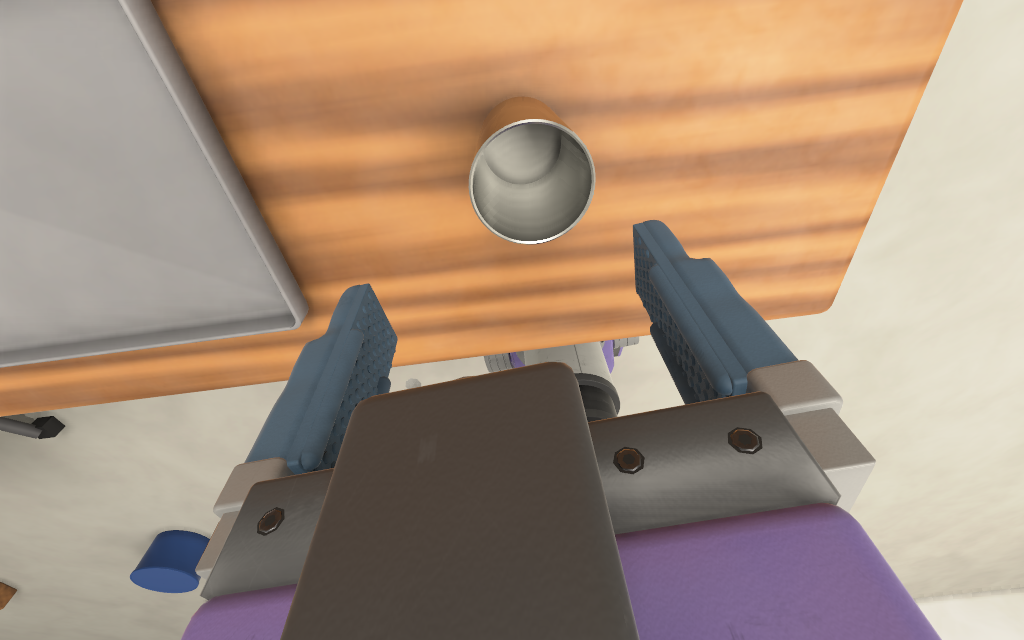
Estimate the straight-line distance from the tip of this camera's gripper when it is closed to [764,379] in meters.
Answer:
0.095

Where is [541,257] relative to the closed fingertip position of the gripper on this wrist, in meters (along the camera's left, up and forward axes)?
(-0.026, 0.038, 0.185)

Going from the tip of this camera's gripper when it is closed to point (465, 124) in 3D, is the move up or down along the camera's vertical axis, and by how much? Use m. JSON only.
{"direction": "up", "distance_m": 0.116}

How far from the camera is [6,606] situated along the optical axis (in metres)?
2.497

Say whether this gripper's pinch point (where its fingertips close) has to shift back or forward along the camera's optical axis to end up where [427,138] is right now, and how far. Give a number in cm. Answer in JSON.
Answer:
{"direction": "forward", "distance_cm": 12.5}

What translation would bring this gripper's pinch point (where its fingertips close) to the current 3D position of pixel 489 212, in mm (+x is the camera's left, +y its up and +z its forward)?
(11, 49, 85)

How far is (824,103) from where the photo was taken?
282 millimetres

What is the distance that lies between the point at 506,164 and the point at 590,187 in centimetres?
8.6

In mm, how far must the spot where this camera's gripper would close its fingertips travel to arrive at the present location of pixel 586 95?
181

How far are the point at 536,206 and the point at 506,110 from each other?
0.059 metres

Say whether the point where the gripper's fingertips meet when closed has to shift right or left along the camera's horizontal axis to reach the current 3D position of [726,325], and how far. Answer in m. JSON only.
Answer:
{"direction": "right", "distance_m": 0.052}

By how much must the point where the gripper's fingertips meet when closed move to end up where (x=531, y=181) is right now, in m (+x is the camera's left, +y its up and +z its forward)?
(-0.016, 0.084, 0.137)

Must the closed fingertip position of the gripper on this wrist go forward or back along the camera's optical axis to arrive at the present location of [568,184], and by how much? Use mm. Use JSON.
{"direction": "forward", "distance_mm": 100}

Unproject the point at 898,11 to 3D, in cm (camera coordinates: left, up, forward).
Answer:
(-23.1, 18.5, 25.3)

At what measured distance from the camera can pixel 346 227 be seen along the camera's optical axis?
0.318 meters

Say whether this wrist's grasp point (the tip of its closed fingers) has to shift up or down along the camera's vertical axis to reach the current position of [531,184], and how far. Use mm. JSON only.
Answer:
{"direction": "up", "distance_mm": 81}

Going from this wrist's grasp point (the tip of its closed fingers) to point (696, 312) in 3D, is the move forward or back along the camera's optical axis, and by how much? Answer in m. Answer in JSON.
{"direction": "back", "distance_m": 0.054}

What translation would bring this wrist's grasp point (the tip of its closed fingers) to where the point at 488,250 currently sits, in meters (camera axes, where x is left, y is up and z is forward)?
(0.016, 0.043, 0.178)

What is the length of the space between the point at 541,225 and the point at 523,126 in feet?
0.240

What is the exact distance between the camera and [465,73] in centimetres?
26.0
